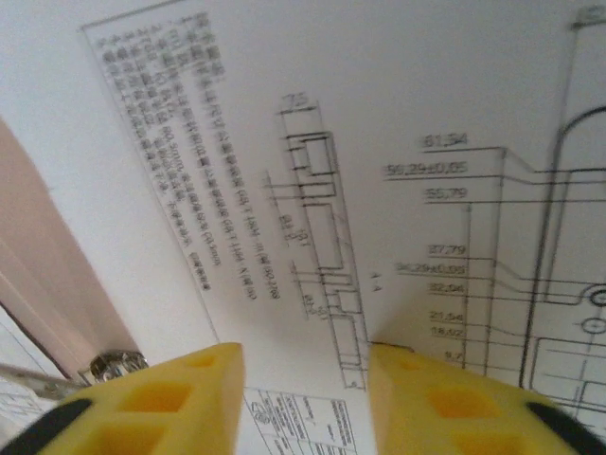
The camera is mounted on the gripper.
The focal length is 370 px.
Find the distance between the spot at <470, 396> and the camera. Answer: About 2.7 in
Seen from the camera, which is farther off, the metal clip located at <115, 365> or the folder located at <33, 245>? Answer: The metal clip
If I drew a straight line from the metal clip located at <115, 365> to the folder located at <33, 245>, how long would it be? Answer: About 2.2 in
